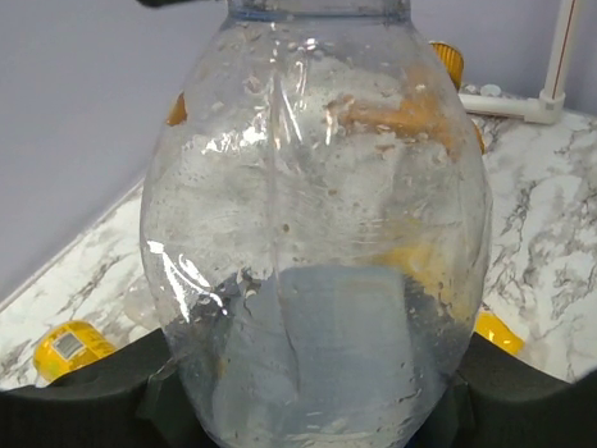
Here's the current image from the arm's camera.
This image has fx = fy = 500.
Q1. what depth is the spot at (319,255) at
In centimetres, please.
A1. 7

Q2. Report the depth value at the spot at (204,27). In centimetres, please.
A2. 80

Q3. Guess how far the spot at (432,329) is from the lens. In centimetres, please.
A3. 8

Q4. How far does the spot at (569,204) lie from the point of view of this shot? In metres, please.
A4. 0.60

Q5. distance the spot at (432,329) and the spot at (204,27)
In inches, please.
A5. 32

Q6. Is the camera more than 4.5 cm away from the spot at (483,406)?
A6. yes

